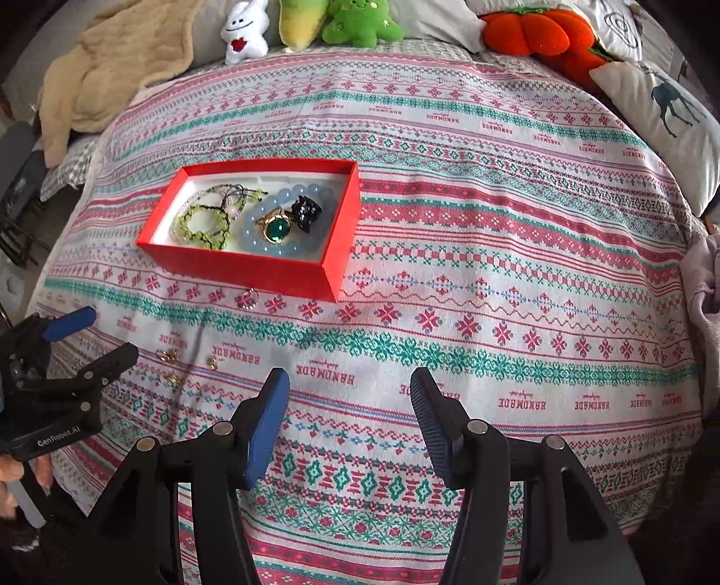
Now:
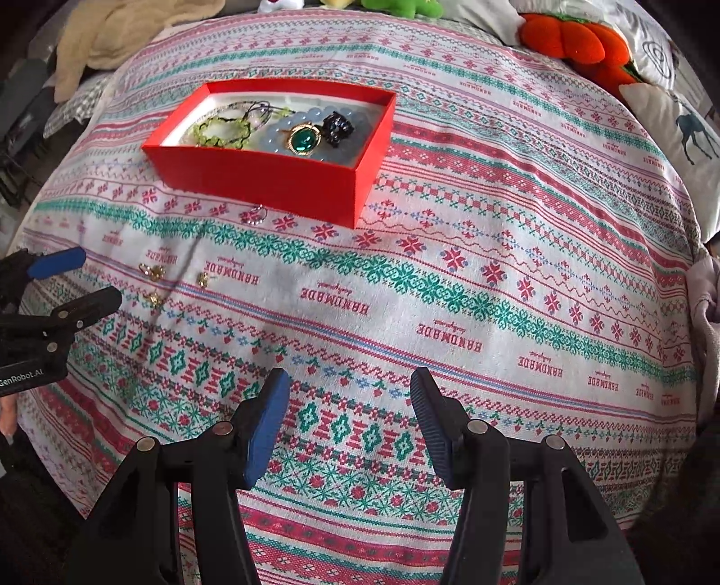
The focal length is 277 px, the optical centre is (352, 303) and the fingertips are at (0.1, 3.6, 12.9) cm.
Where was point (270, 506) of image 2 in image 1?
[290, 542]
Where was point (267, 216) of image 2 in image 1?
[259, 299]
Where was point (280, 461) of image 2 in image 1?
[294, 508]
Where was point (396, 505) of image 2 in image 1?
[394, 535]
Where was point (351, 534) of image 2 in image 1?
[360, 560]
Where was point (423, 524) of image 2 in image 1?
[420, 549]
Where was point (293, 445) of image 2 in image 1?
[304, 495]
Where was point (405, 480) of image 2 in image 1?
[400, 515]
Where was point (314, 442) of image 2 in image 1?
[320, 491]
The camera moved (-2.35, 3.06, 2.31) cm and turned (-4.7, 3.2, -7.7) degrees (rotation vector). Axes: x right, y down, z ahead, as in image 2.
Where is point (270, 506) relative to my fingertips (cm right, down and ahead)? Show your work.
In image 1: (290, 542)
Lens distortion: too large to triangulate
Depth by eye ~ 11.1 cm
Right of the camera ~ -4.3 cm
Down from the camera ~ 10.5 cm
Offset = (right, down, depth) - fingertips = (-4.3, 10.5, 11.1) - (0.1, 3.6, 12.9) = (-4.4, 6.9, -1.8) cm
Between the fingers? no
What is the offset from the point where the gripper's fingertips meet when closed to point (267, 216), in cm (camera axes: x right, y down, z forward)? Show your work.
In image 1: (259, 299)
Lens distortion: too large to triangulate
Depth by eye ~ 18.3 cm
Right of the camera ~ -6.0 cm
Down from the camera ~ -6.2 cm
Offset = (right, down, depth) - fingertips = (-6.0, -6.2, 18.3) - (0.1, 3.6, 12.9) = (-6.1, -9.8, 5.4) cm
Between the fingers? no
